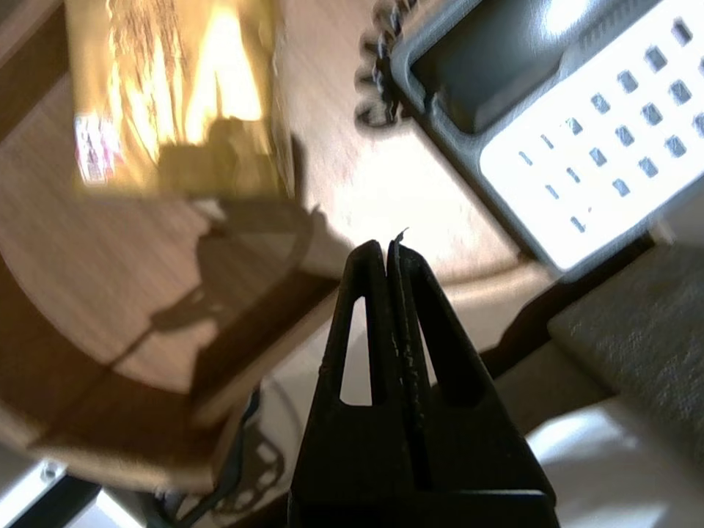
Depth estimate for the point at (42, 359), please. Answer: 34.3 cm
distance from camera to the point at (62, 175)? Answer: 35.8 cm
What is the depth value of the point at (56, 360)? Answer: 35.2 cm
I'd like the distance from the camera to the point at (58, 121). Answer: 34.7 cm
